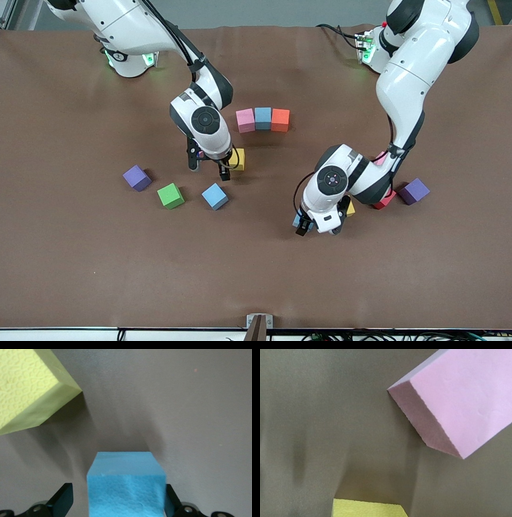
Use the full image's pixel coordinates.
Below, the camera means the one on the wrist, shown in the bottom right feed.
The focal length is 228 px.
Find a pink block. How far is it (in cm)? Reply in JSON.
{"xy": [468, 394], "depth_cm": 13.3}
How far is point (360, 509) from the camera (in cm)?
18.1
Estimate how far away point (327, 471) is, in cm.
19.3
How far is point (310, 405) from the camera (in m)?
0.18
